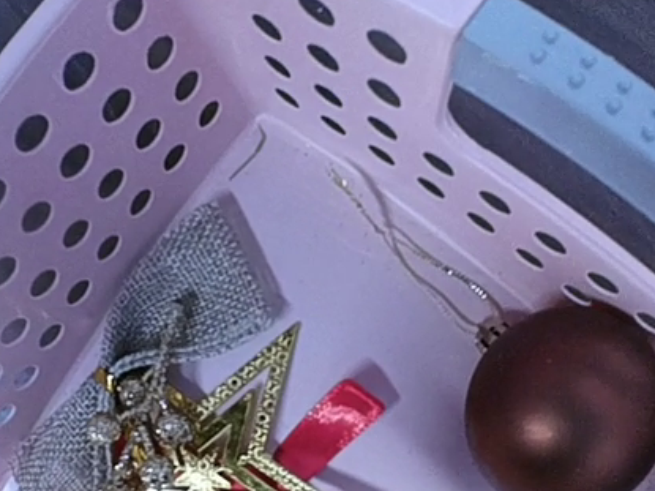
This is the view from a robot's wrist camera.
A string stretched from the surface at <404, 401> to the surface at <586, 472> would measure 55 mm.
A string stretched from the surface at <362, 303> to the surface at <133, 382> would measure 68 mm.
A string stretched from the surface at <187, 343> to the surface at <270, 442> would measure 37 mm.
